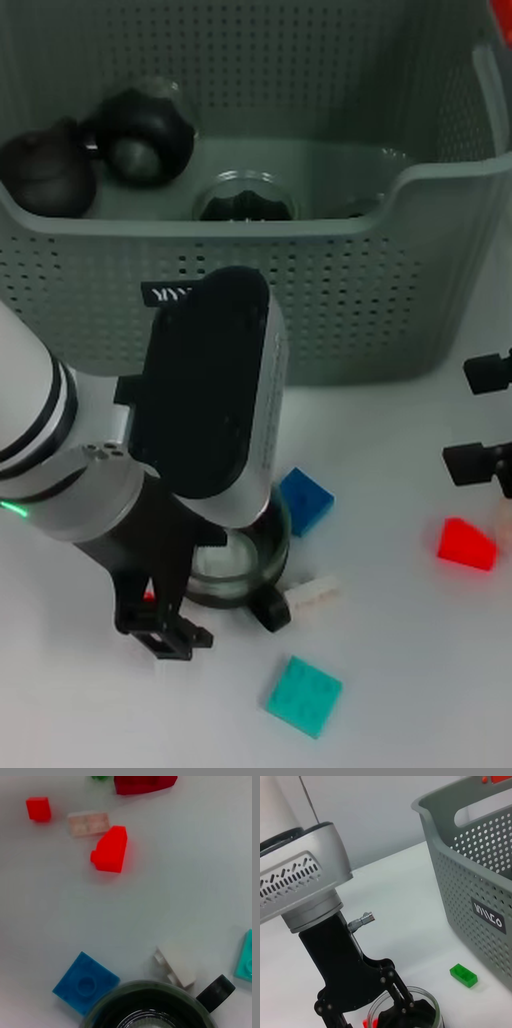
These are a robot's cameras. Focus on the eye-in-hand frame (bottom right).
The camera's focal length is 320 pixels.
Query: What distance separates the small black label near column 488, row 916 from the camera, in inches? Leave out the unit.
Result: 12.3
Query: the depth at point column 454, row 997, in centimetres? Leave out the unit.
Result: 36.6
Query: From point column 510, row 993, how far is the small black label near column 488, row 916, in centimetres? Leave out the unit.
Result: 9.9
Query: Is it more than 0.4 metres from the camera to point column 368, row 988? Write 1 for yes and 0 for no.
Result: 0
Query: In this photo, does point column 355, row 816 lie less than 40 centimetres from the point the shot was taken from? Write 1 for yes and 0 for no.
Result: 0
